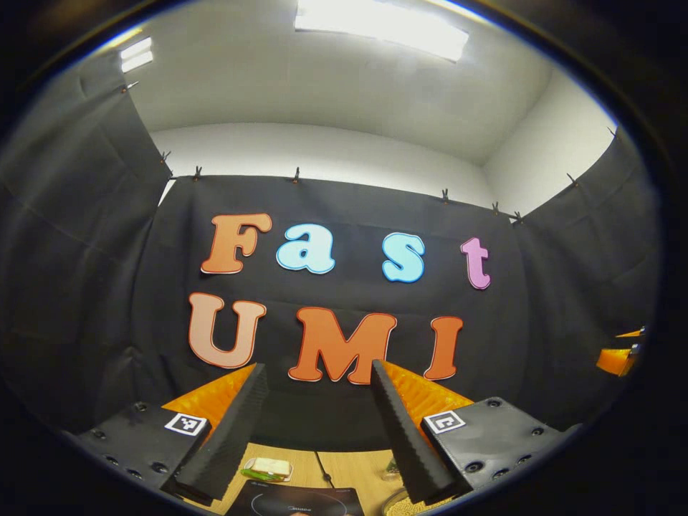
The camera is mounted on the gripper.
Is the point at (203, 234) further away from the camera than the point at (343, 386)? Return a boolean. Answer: True
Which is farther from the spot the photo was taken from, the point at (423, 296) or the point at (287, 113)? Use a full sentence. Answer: Out of the point at (423, 296) and the point at (287, 113), the one further from the camera is the point at (287, 113).
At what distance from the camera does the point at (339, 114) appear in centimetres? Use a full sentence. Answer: The point at (339, 114) lies at roughly 199.0 centimetres from the camera.
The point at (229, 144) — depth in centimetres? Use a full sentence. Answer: The estimated depth of the point at (229, 144) from the camera is 187.7 centimetres.
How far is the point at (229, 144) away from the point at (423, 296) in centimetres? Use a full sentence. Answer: A string stretched from the point at (229, 144) to the point at (423, 296) would measure 233.9 centimetres.
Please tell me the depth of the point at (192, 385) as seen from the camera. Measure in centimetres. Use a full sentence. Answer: In this image, the depth of the point at (192, 385) is roughly 58.7 centimetres.
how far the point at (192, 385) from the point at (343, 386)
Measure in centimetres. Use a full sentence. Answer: The straight-line distance between the point at (192, 385) and the point at (343, 386) is 56.8 centimetres.
